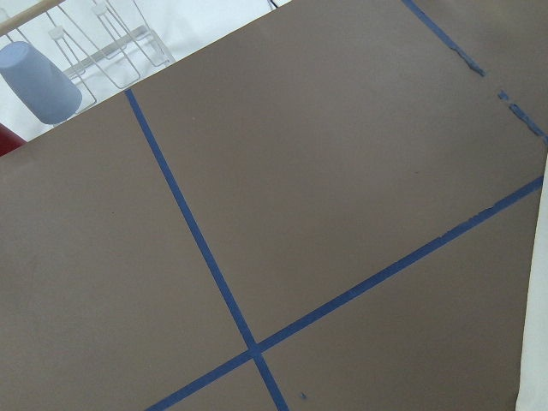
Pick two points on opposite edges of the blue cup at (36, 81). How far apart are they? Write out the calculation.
Real size ≈ 7.3 cm
Opposite edges: (19, 99), (54, 64)
Apparent size = √((54 − 19)² + (99 − 64)²) = 49 px
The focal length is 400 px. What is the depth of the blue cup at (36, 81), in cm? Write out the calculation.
Distance = focal length × real size / apparent size = 400 × 7.3 / 49 = 59.6 cm
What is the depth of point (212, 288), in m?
0.45
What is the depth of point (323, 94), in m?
0.52
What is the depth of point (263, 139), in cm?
50.7
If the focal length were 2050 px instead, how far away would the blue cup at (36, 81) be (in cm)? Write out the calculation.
Distance = focal length × real size / apparent size = 2050 × 7.3 / 49 = 305.4 cm
